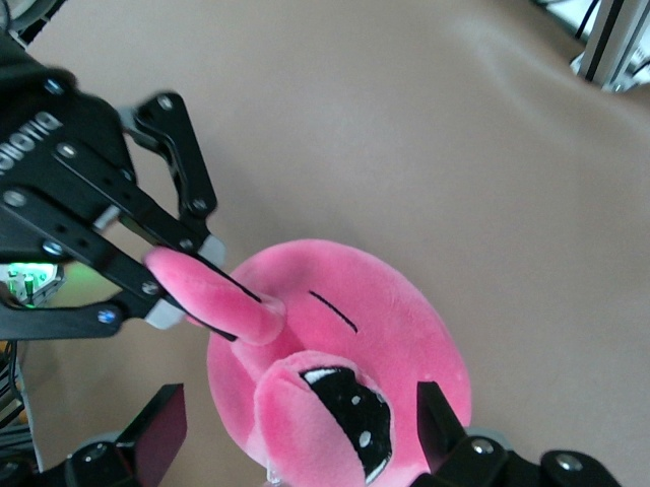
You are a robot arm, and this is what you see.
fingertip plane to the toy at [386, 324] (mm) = 46
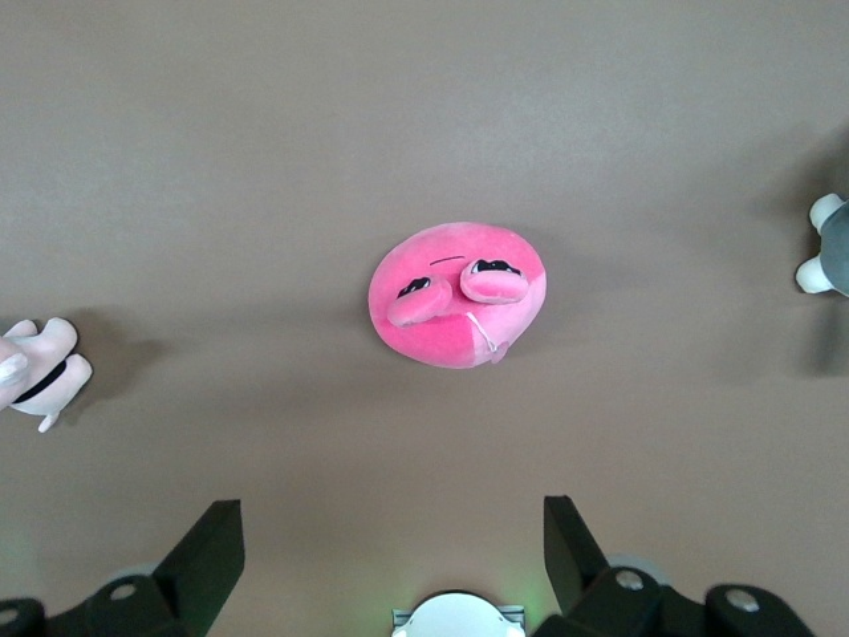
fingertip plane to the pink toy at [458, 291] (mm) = 314
